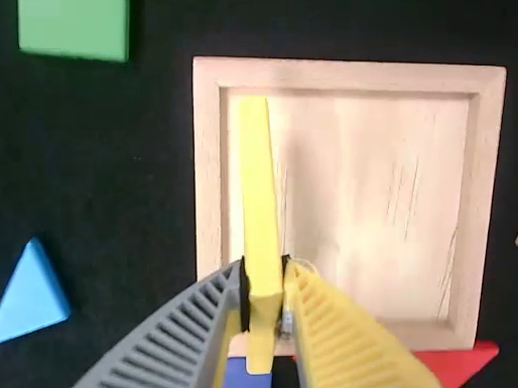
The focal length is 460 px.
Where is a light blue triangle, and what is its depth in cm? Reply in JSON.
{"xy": [27, 296], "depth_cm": 17.4}
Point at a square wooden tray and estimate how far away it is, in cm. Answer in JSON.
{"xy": [349, 68], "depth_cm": 17.2}
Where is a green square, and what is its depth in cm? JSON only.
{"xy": [73, 13], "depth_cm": 15.8}
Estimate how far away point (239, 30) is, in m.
0.17
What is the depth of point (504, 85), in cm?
18.1
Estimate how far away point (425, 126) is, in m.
0.18
